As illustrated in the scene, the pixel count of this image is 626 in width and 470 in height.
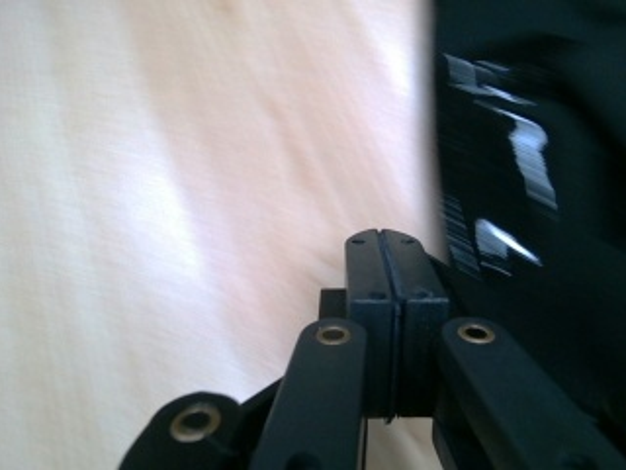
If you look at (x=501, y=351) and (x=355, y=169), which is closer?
(x=501, y=351)

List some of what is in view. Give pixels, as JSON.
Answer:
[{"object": "dark mass", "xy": [617, 196]}]

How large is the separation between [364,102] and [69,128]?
9.9 centimetres

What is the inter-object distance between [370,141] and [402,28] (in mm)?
47

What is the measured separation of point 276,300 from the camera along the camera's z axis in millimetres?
115

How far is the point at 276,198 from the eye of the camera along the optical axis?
0.416 feet

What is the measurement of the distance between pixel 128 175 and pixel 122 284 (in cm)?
3.6

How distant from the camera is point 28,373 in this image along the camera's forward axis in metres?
0.119

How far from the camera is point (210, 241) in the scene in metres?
0.125

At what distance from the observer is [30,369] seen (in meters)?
0.119

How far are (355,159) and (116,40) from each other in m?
0.103

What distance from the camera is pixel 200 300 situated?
11.9 centimetres

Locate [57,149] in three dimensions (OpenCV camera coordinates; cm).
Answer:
(-8.4, -2.8, 14.6)

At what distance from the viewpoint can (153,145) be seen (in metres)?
0.140

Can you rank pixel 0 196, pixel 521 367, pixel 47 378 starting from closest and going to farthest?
pixel 521 367, pixel 47 378, pixel 0 196

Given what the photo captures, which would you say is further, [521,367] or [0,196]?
[0,196]

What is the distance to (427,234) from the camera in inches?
3.97

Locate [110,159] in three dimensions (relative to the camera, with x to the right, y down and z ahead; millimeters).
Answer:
(-65, -24, 141)
